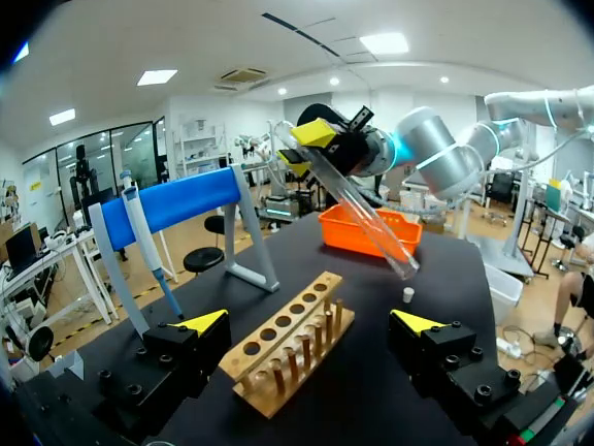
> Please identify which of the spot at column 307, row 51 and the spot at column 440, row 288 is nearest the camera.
spot at column 440, row 288
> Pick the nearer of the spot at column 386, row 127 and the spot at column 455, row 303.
spot at column 455, row 303
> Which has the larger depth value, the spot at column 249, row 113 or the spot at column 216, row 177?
spot at column 249, row 113
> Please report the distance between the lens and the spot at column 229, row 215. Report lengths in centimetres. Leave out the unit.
47.3
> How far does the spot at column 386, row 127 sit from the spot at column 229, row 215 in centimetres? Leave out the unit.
513.3
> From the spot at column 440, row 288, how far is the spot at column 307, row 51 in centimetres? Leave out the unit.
362.5
